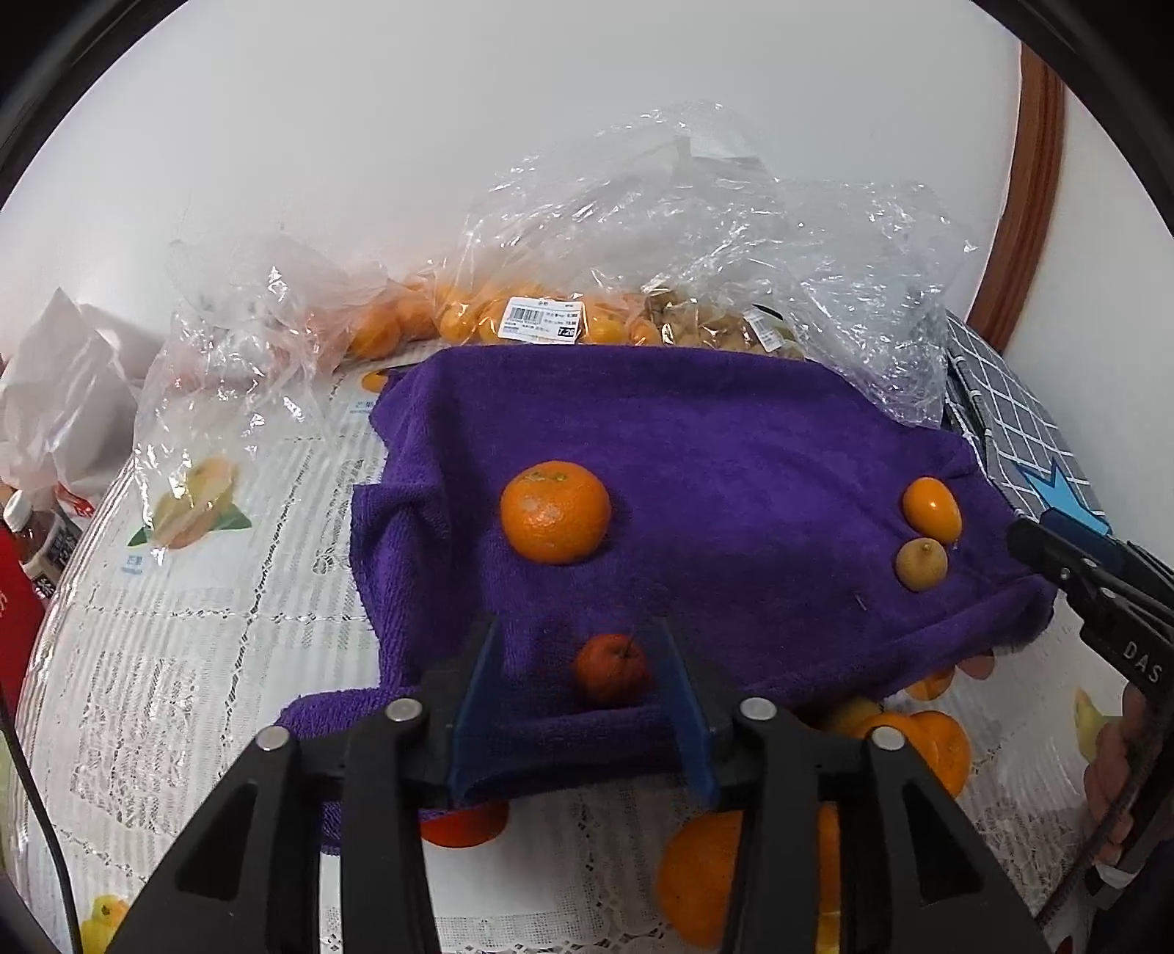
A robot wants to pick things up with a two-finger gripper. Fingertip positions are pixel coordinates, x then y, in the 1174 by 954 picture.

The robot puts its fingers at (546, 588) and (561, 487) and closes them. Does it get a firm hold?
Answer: Yes

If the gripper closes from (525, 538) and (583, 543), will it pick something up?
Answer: No

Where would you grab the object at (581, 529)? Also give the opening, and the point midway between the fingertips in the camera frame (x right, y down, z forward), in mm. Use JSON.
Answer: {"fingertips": [[485, 499], [628, 573]], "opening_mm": 68, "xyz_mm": [-11, 10, 177]}

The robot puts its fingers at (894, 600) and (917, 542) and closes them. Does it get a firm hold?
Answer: Yes

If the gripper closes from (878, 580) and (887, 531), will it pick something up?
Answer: No

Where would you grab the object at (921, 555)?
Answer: [[871, 549], [951, 580]]

